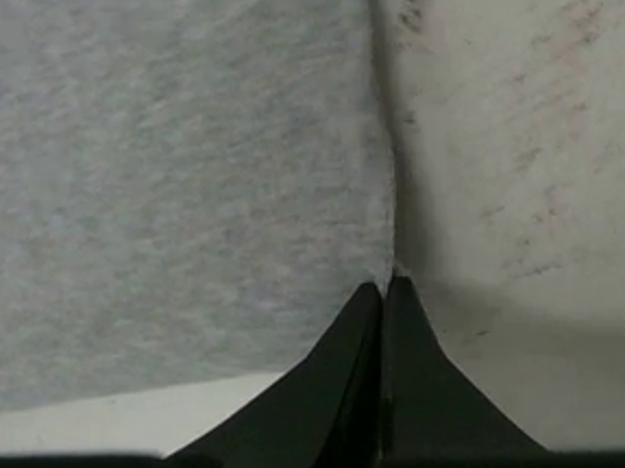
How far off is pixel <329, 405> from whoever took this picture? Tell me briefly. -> Pixel <329, 405> lies at roughly 9.4 centimetres from the camera.
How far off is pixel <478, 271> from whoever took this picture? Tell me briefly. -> Pixel <478, 271> lies at roughly 15.0 centimetres from the camera.
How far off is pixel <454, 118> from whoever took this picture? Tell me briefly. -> Pixel <454, 118> lies at roughly 14.6 centimetres from the camera.
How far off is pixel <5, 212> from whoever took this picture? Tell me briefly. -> Pixel <5, 212> lies at roughly 25.0 centimetres from the camera.
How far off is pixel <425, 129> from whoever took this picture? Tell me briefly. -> Pixel <425, 129> lies at roughly 15.0 centimetres from the camera.
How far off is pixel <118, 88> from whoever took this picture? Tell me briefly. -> Pixel <118, 88> lies at roughly 20.5 centimetres from the camera.
